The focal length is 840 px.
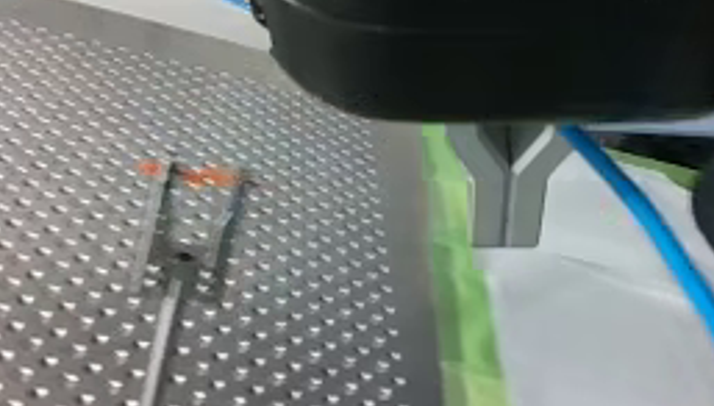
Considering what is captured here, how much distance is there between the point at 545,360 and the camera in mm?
542

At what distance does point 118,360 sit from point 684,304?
440 mm

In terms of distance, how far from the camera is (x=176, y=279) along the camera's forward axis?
13.15 inches

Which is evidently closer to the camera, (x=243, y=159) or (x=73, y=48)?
(x=243, y=159)

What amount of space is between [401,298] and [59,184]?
223mm

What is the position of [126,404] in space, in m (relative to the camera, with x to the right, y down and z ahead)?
(-0.110, 0.097, 0.424)

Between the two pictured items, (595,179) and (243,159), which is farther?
(595,179)

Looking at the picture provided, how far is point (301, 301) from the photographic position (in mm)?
516

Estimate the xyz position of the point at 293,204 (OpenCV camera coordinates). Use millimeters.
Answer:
(-44, 1, 595)

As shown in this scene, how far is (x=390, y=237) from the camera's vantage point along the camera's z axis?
0.598 m

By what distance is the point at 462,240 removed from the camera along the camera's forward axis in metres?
0.619

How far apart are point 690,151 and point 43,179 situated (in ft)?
2.120

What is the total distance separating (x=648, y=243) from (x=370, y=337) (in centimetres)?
32.8

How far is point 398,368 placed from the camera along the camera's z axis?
491 millimetres

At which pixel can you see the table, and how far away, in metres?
(12, 104), 0.598 metres

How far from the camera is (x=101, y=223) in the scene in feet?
1.718

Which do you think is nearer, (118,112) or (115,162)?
(115,162)

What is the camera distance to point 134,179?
569mm
